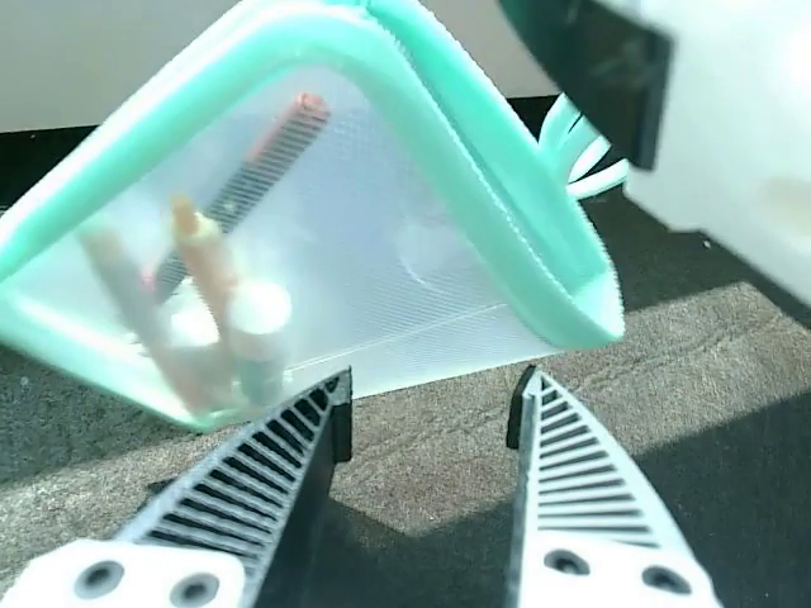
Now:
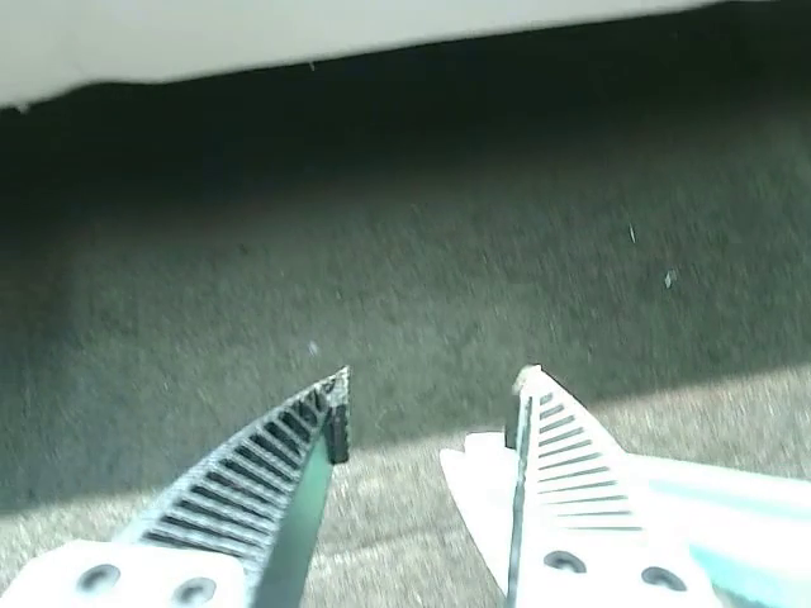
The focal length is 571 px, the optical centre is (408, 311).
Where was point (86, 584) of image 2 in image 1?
on the gripper
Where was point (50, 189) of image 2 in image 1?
out of view
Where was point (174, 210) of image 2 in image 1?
out of view
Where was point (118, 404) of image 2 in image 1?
out of view
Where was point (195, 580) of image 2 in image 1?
on the gripper
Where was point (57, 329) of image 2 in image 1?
out of view
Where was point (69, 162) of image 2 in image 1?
out of view
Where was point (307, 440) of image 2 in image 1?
on the gripper
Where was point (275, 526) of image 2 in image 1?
on the gripper
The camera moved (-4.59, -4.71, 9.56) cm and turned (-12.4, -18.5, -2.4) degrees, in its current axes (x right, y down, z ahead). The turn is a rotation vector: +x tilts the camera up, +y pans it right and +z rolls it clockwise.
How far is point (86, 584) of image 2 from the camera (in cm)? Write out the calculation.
In image 1: it moves with the camera, so can't triangulate
Depth by eye ≈ 7.4 cm
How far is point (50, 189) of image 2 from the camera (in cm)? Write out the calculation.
In image 1: out of view, so can't triangulate
Depth by eye ≈ 37.1 cm
